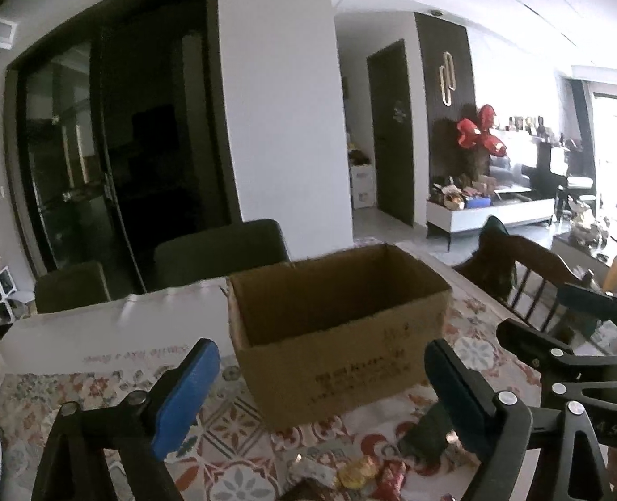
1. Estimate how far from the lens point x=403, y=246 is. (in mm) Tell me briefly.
Relative to the camera, point x=403, y=246 sits at a depth of 724 millimetres.
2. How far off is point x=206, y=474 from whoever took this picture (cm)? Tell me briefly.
Point x=206, y=474 appears at a camera distance of 22 centimetres.
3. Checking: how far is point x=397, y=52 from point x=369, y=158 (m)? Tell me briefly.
The segment joining point x=397, y=52 and point x=369, y=158 has a length of 1.57 metres.
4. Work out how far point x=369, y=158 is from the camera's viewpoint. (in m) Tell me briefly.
The distance from the camera to point x=369, y=158 is 3.56 metres.
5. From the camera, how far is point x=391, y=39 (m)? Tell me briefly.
From the viewpoint of this photo, point x=391, y=39 is 2.23 metres away.
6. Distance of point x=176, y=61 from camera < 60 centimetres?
No
